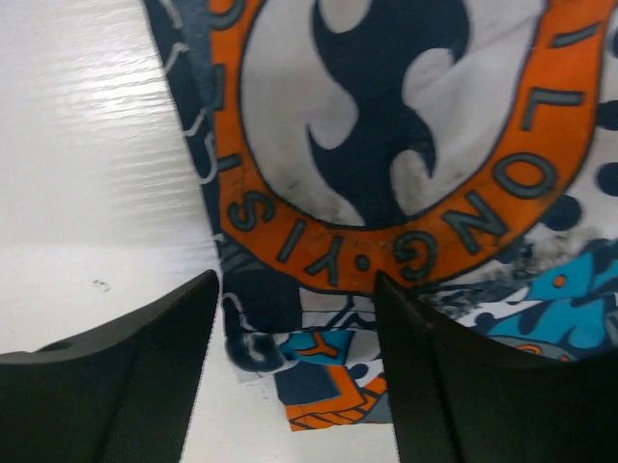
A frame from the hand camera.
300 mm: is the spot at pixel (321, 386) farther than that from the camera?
No
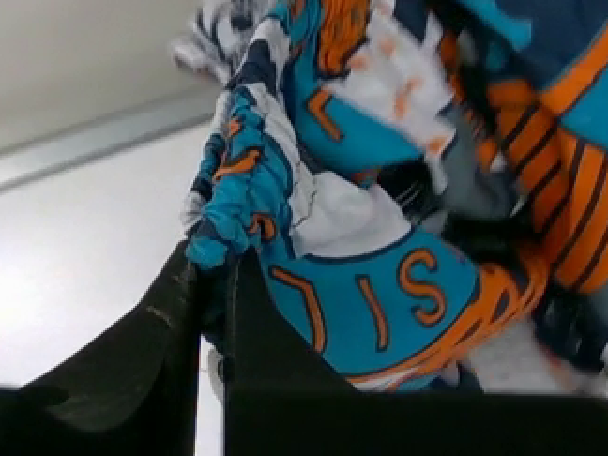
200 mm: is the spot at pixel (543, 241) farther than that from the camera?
Yes
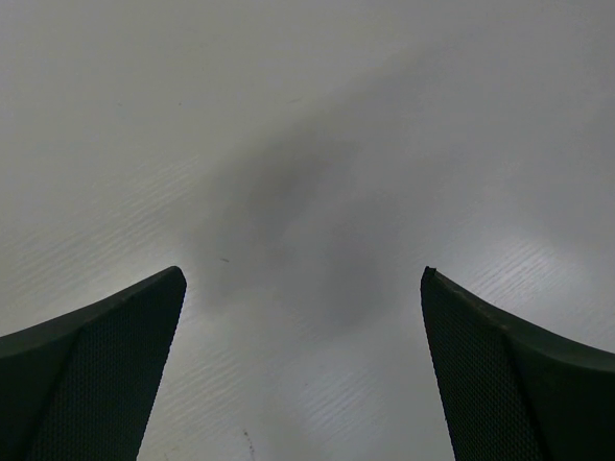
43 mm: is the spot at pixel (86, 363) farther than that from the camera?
Yes
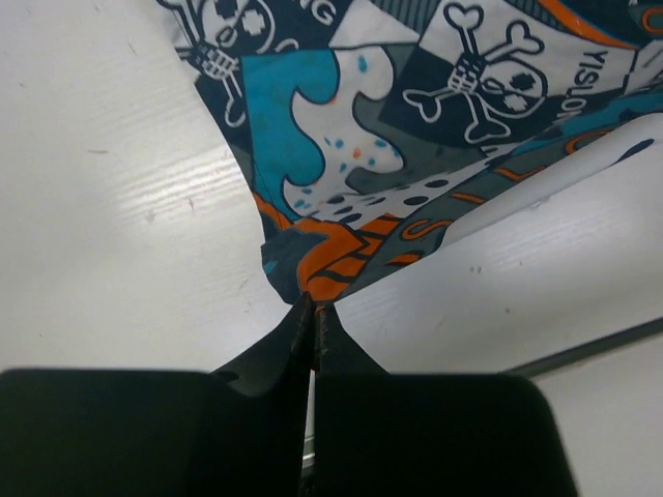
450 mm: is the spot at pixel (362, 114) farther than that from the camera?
No
